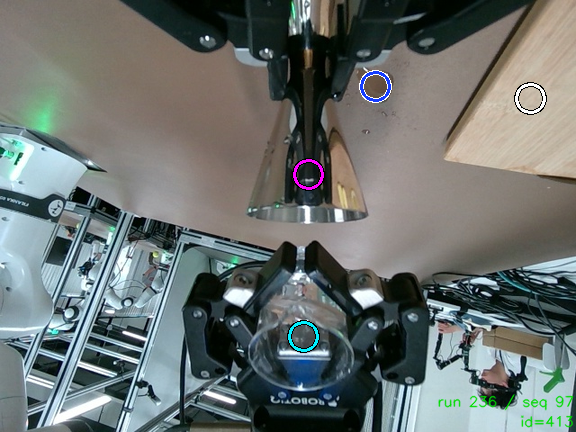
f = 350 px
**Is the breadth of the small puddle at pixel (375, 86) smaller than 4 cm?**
yes

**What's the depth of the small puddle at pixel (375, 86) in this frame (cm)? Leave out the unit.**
28.7

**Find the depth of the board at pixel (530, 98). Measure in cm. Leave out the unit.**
22.9

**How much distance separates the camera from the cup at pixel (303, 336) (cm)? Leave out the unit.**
20.3

